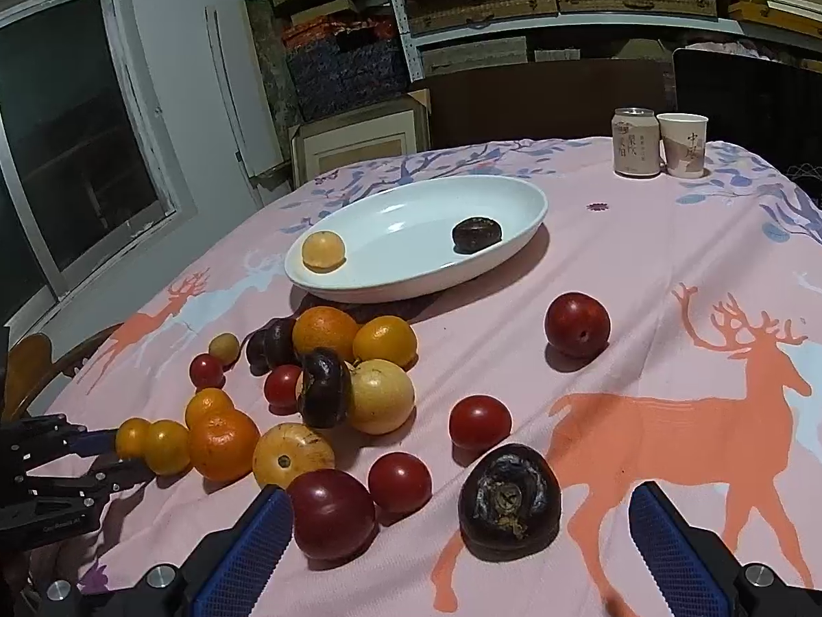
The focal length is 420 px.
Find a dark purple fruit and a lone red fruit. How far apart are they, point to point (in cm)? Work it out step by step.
Dark purple fruit: at (510, 502), depth ≈ 16.4 cm
Lone red fruit: at (576, 325), depth ≈ 23.0 cm
Difference across the image ≈ 9.0 cm
Depth difference = 23.0 - 16.4 = 6.6 cm
Distance = sqrt(difference across the image^2 + depth difference^2) = sqrt(9.0^2 + 6.6^2) = 11.2 cm
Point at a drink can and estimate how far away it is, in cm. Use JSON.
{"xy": [636, 143], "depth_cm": 45.4}
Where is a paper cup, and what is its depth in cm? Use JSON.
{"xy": [684, 145], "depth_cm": 43.8}
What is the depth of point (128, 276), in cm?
106.7
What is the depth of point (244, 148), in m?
1.382
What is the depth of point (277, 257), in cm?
48.2
